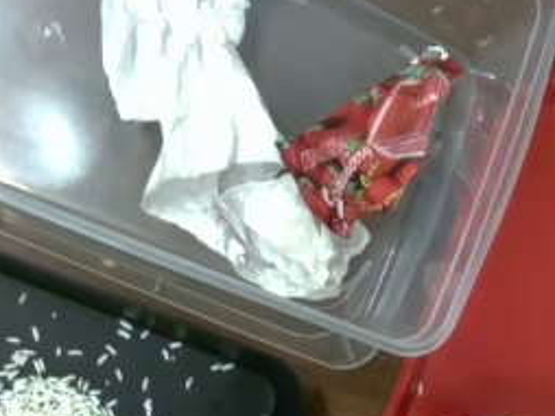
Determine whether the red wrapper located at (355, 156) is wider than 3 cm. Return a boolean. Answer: True
